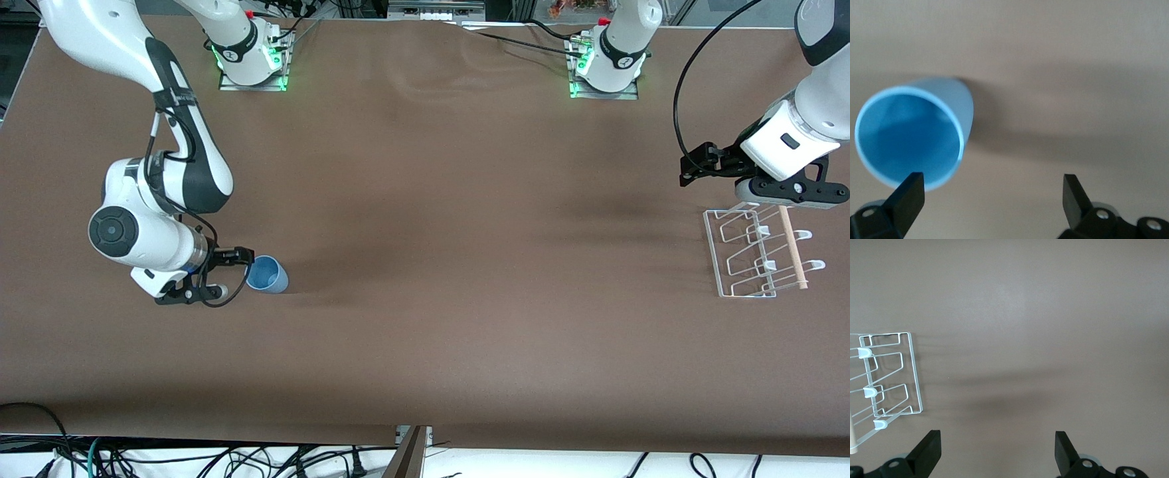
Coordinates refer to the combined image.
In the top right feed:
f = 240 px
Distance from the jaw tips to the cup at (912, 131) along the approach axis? 0.071 metres.
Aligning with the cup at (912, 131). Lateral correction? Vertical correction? 0.086 metres to the left and 0.013 metres up.
